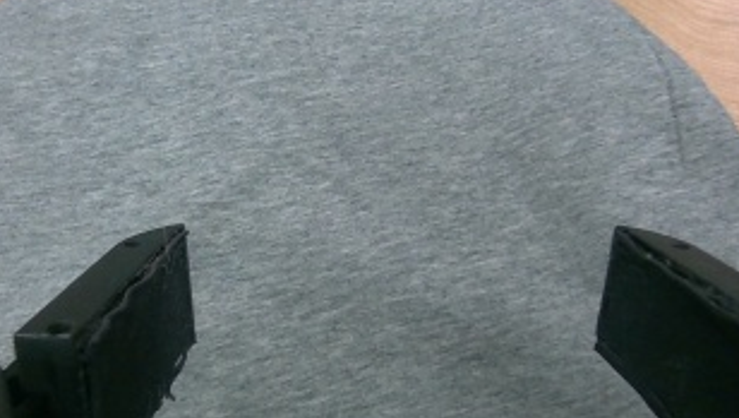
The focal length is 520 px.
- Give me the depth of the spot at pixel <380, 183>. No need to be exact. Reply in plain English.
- About 140 millimetres.
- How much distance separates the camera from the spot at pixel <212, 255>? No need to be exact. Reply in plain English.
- Maybe 128 millimetres.
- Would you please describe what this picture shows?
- A close-up of heathered grey fabric with a curved edge fills most of the view, with two dark gripper fingers at the lower left and right.
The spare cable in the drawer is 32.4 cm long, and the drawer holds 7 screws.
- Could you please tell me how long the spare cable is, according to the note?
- The spare cable is 32.4 cm long.
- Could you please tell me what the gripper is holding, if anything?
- Nothing between its fingers
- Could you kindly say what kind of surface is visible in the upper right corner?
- A light brown, wood-like surface
